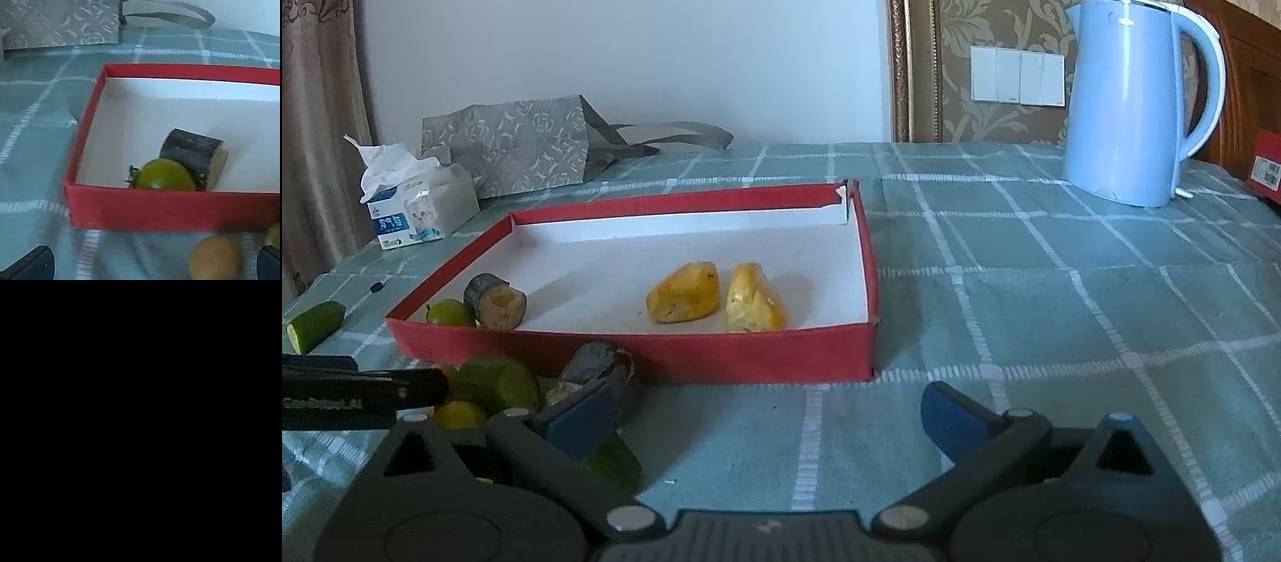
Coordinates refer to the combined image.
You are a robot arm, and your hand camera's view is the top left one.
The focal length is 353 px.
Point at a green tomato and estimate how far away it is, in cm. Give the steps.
Pixel: (165, 175)
Edges: (139, 173), (192, 176)
Size in pixels = √((192 - 139)² + (176 - 173)²) = 53 px
Physical size ≈ 3.1 cm
Depth = focal length × physical size / size in pixels = 353 × 3.1 / 53 = 20.6 cm
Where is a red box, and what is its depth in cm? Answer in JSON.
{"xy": [272, 212], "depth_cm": 19.4}
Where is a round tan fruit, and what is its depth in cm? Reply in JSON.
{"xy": [214, 262], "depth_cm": 16.3}
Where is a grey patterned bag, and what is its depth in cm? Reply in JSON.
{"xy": [46, 3], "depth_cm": 45.3}
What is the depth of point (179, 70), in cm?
34.2
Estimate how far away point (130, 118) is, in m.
0.31
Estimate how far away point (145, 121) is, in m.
0.31
